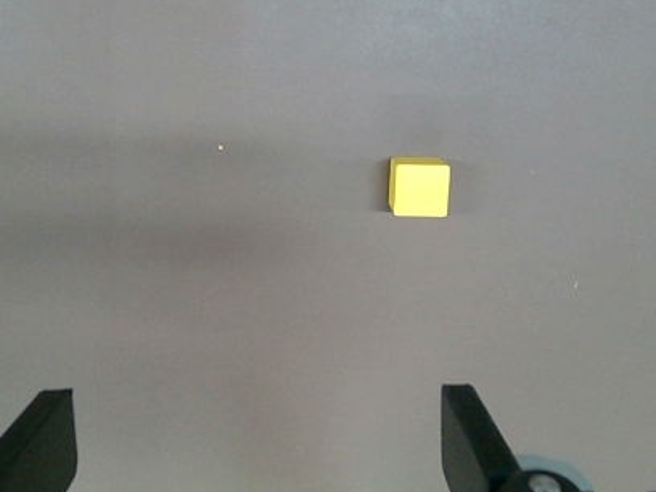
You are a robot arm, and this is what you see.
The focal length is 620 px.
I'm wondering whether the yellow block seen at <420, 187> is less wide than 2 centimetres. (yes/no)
No
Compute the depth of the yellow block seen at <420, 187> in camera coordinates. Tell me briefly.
It's about 57.5 centimetres away.
